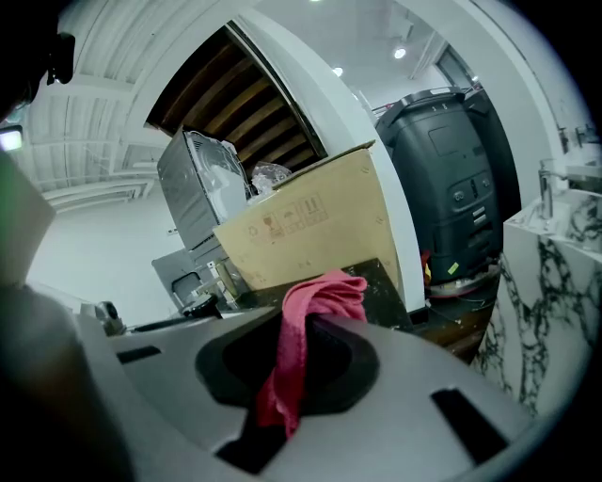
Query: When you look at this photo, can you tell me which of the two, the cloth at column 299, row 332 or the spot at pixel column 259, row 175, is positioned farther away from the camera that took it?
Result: spot at pixel column 259, row 175
